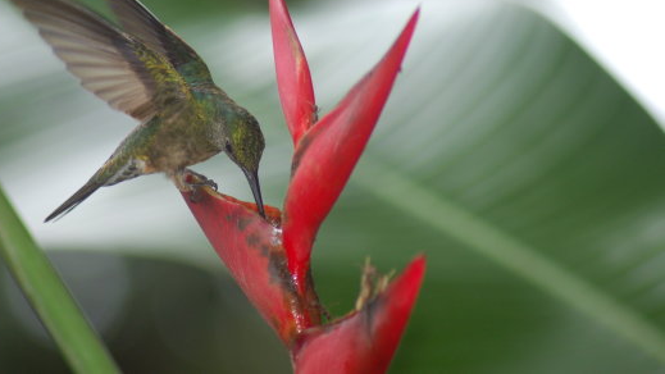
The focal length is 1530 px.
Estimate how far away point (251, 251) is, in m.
0.443
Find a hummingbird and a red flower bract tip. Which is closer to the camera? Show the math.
Hummingbird: pixel (142, 89), depth ~ 52.4 cm
Red flower bract tip: pixel (336, 155), depth ~ 40.9 cm
Comparison: 40.9 < 52.4
Answer: red flower bract tip
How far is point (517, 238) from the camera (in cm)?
64.5
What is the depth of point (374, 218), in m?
0.653
